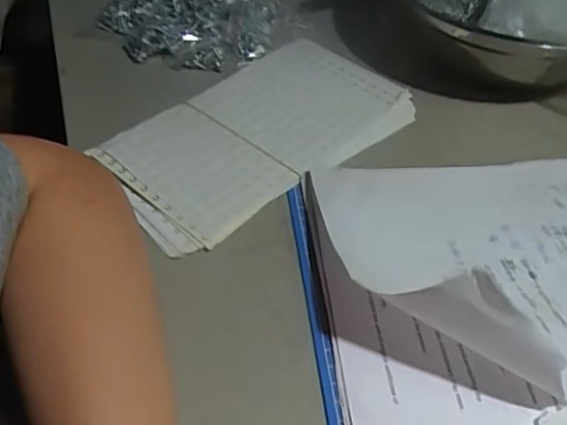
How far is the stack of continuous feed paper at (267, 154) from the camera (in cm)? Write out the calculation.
Edges: (139, 223), (398, 85)
Real size ≈ 22.9 cm
Size in the image = √((398 − 139)² + (223 − 85)²) = 293 px
Focal length ≈ 560 px
Distance = focal length × real size / size in the image = 560 × 22.9 / 293 = 43.8 cm
